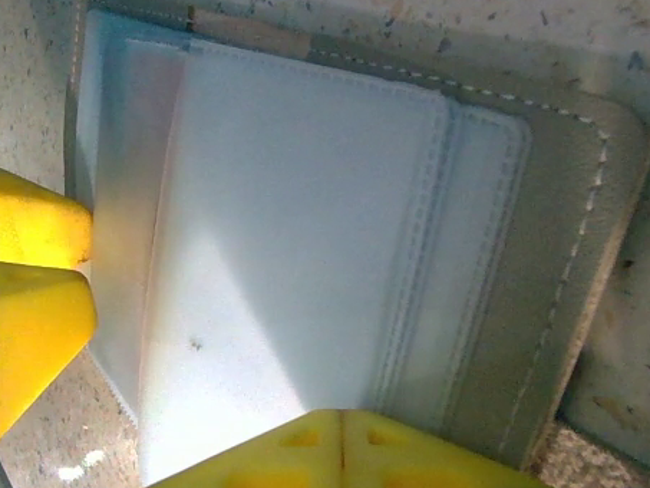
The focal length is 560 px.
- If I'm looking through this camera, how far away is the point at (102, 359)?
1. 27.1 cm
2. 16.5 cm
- 2
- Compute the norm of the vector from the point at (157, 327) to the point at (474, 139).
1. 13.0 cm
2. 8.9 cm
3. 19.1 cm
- 2
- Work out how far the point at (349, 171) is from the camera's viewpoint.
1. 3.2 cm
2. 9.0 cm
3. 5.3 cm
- 2
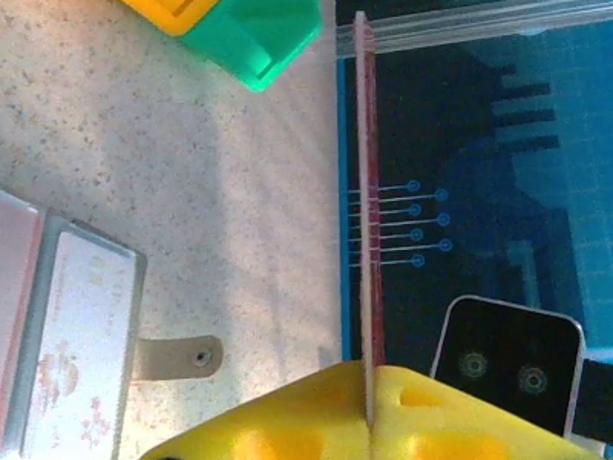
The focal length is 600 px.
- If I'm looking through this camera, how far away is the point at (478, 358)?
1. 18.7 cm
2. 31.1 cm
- 1
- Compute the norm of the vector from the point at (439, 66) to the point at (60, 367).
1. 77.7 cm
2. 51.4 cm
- 1
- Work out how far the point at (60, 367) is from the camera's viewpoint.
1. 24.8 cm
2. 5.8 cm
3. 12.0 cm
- 1
